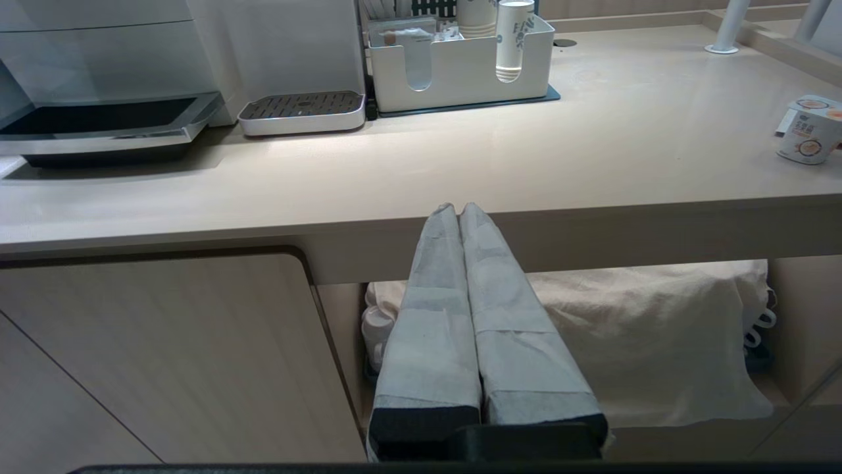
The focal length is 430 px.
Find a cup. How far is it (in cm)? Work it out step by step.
Location: (471, 25)
Edge pixels: (456, 19), (496, 19)
Size in pixels = 496 - 456 = 40 px
Actual size ≈ 6.5 cm
Distance from the camera = focal length * actual size / size in pixels = 430 * 6.5 / 40 = 69.9 cm
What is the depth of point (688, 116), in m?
0.631
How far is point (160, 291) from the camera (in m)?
0.540
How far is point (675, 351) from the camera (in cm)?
78.3
